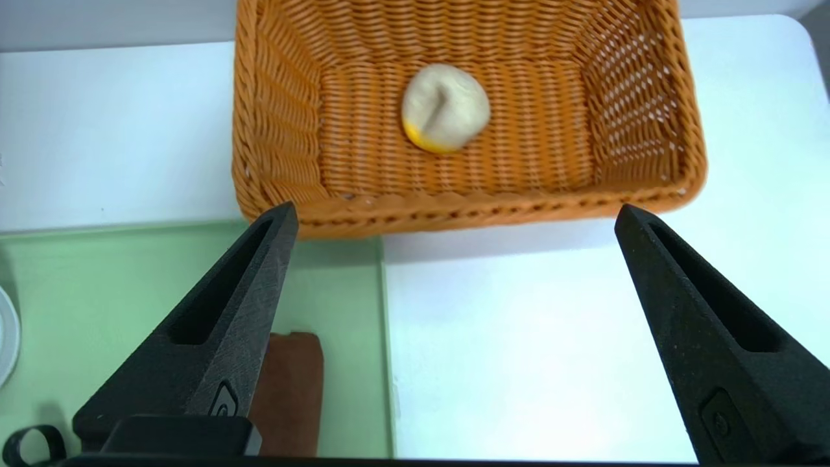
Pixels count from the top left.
(1) Give the pixel coordinates of the bun.
Solution: (445, 107)
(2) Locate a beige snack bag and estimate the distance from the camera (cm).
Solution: I'd need a view that shows the beige snack bag, and this one doesn't.
